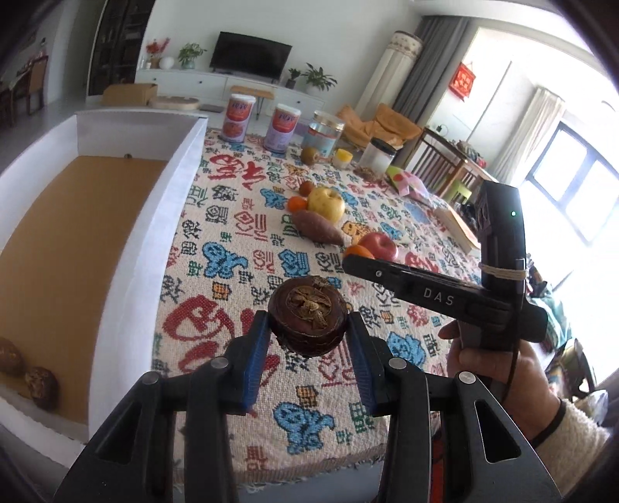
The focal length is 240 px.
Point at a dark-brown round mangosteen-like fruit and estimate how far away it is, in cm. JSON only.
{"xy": [308, 313], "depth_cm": 11.3}
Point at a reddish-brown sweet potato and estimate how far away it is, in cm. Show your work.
Pixel: (310, 224)
Endpoints: (292, 214), (343, 242)
Size in the image = sqrt((343 - 292)**2 + (242 - 214)**2) = 58 px
Physical size ~ 9.2 cm
Distance = focal length * physical size / size in the image = 240 * 9.2 / 58 = 38.1 cm
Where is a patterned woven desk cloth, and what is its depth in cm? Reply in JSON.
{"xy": [237, 245], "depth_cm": 31.5}
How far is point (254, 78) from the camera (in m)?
2.19
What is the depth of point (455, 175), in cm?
178.9
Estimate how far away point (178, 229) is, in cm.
29.4
